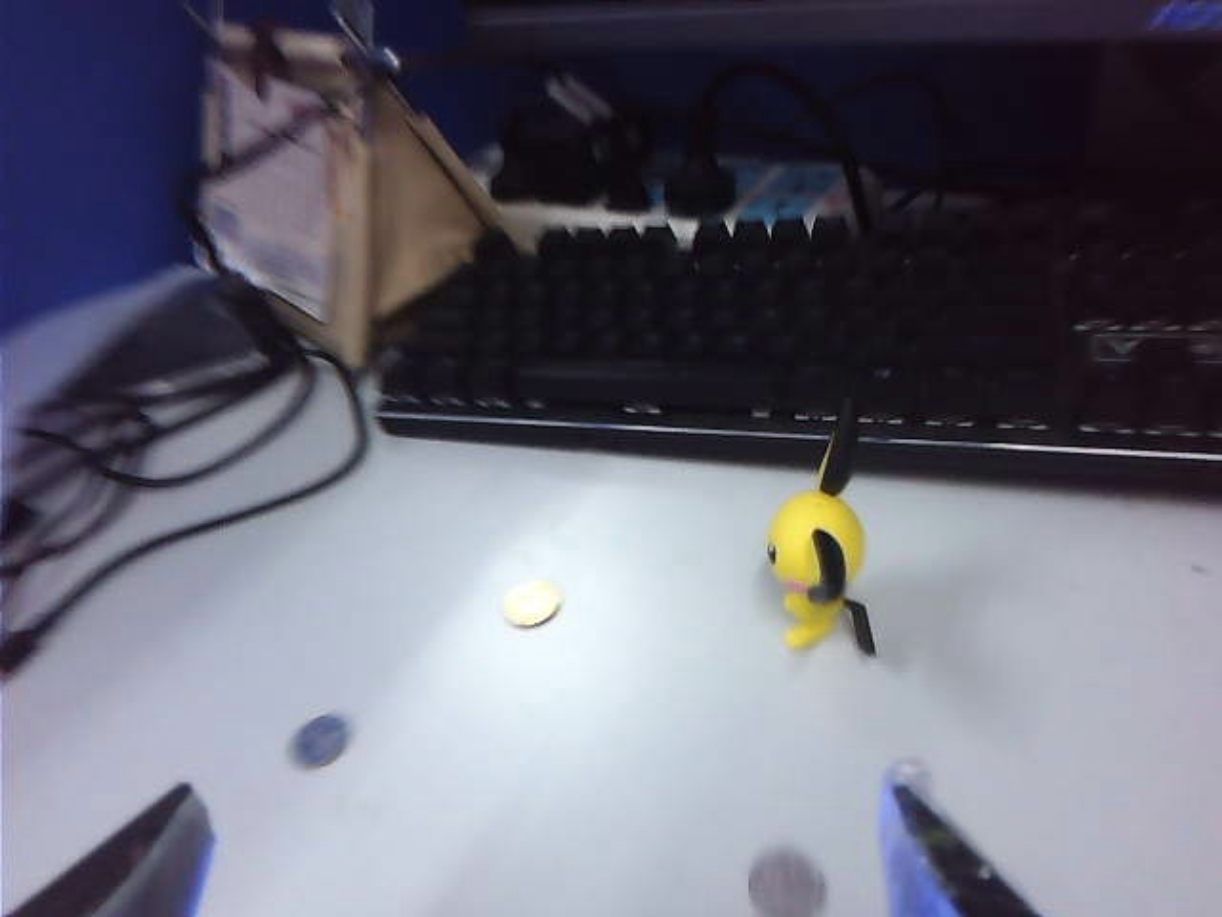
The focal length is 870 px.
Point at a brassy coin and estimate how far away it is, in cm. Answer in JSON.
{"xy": [531, 604], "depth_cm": 31.1}
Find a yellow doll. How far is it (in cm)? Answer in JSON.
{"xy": [820, 554], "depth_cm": 23.9}
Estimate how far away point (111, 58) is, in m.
0.475
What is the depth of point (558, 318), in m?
0.397
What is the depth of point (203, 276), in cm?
46.4
